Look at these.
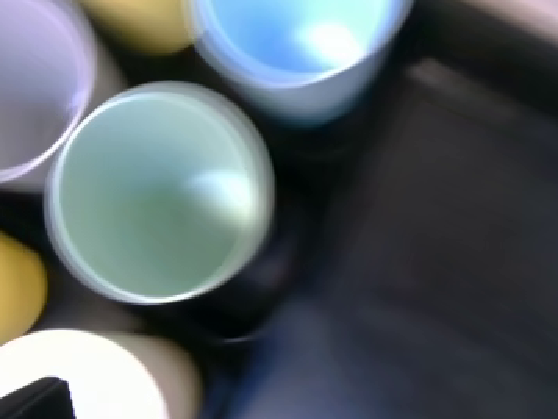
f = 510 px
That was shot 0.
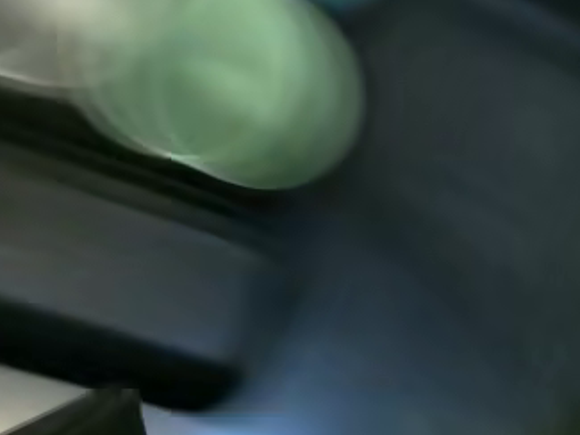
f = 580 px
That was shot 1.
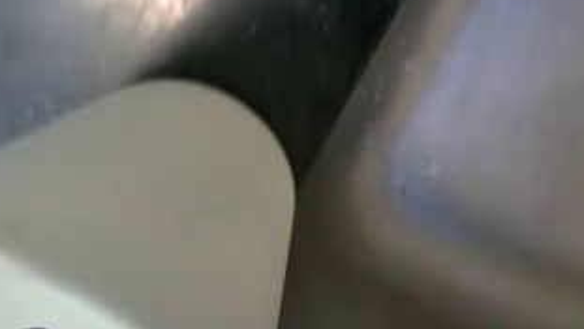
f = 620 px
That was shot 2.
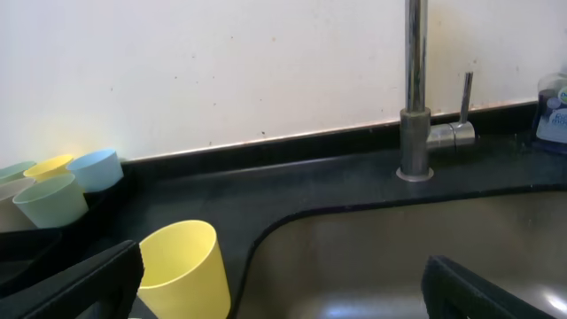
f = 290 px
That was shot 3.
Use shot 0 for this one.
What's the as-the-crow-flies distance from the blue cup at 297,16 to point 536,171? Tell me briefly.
approx 14.1 centimeters

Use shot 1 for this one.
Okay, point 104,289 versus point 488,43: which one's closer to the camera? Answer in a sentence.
Point 104,289 is closer.

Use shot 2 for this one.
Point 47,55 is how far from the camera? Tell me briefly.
16.1 centimeters from the camera.

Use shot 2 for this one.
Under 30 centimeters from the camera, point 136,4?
Yes.

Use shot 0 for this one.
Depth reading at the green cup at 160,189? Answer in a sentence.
It's about 24.3 centimeters away.

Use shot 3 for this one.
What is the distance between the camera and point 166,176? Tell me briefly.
About 55.0 centimeters.

